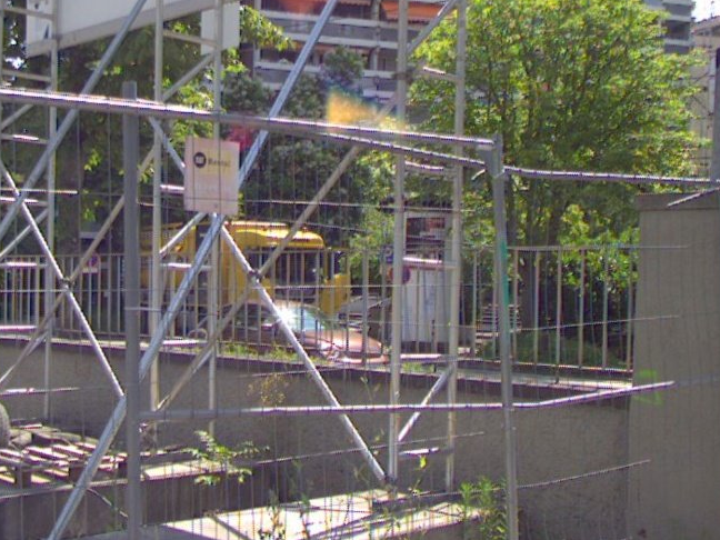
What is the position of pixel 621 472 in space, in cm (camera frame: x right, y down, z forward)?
(132, 102, 602)

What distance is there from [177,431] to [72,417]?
4.50 feet

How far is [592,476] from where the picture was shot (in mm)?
6133

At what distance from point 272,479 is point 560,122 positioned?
23726mm

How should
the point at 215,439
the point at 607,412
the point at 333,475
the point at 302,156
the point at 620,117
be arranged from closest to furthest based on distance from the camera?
1. the point at 607,412
2. the point at 333,475
3. the point at 215,439
4. the point at 620,117
5. the point at 302,156

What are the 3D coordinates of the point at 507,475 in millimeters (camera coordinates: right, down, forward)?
(794, 1111, 6401)

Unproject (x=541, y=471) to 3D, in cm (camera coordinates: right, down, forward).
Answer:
(97, 108, 632)

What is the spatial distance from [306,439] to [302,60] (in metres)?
2.92

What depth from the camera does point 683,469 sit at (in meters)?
5.72

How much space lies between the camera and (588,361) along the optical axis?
6.35 meters

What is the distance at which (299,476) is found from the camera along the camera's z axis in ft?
24.4

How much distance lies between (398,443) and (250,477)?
1055 mm

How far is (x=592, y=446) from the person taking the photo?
6.13m

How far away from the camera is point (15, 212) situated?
250 inches

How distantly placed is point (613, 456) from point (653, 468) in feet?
1.01

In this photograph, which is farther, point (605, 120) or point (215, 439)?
point (605, 120)

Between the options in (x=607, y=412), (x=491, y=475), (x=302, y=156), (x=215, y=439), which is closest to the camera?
(x=607, y=412)

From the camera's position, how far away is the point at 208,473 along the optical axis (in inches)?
267

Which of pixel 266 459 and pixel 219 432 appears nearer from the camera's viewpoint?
pixel 266 459

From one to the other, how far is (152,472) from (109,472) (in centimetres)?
27

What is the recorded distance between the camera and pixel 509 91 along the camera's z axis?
30.0 meters

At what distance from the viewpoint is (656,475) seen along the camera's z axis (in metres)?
5.75

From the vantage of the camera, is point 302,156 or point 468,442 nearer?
point 468,442
